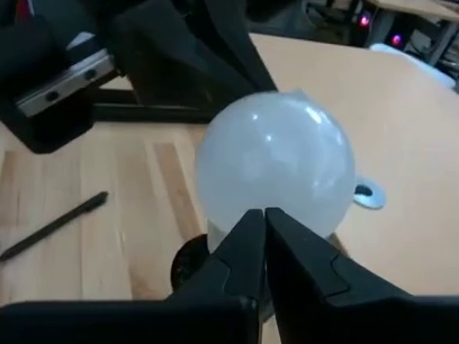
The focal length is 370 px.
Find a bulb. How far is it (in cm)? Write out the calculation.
Location: (276, 157)
Edges: (196, 177), (352, 158)
Size in pixels = sqrt((352 - 196)**2 + (177 - 158)**2) = 157 px
Actual size ~ 5.8 cm
Distance from the camera = focal length * actual size / size in pixels = 370 * 5.8 / 157 = 13.7 cm
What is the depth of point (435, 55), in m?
2.982
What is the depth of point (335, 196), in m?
0.130
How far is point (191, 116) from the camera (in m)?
0.627
